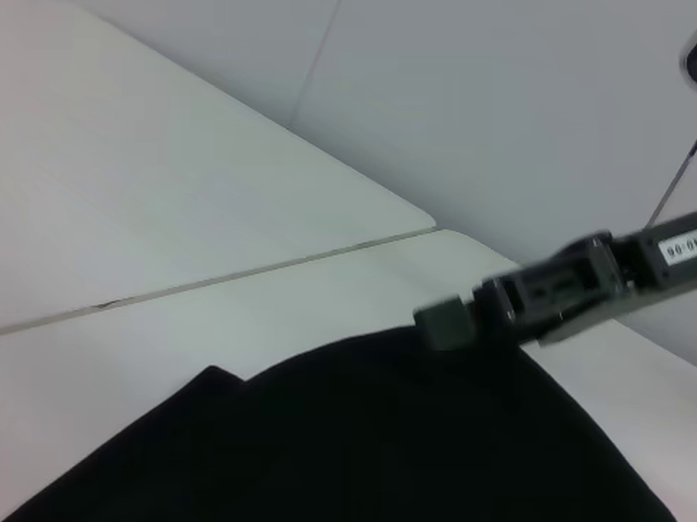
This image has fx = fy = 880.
**Need to know if the surface at [354, 170] is further from the camera than the surface at [218, 175].**
yes

**Say which is more distant from the camera: the surface at [142, 452] or the surface at [326, 289].**
the surface at [326, 289]

**Can you tell how far the surface at [577, 18] is from the camera? No need to be exact.**
roughly 80 centimetres

**What's the depth to the surface at [54, 328]? No need to be exact.**
roughly 42 centimetres

**does the surface at [29, 208] sit further than 100 centimetres away from the lens**
no

